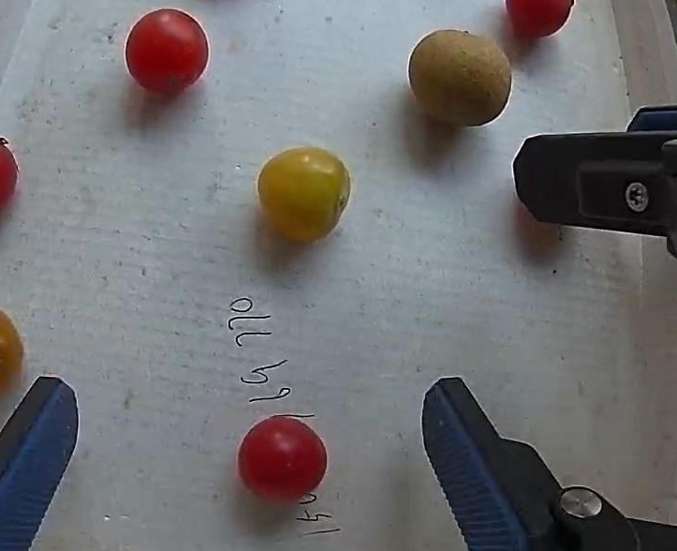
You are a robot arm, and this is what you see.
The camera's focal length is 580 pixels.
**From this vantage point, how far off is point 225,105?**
approx. 15.0cm

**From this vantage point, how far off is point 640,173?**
approx. 9.6cm

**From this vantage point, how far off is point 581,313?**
approx. 15.7cm

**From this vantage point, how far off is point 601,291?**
approx. 15.9cm

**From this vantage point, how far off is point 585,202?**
approx. 11.6cm

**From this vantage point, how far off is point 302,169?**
approx. 13.1cm

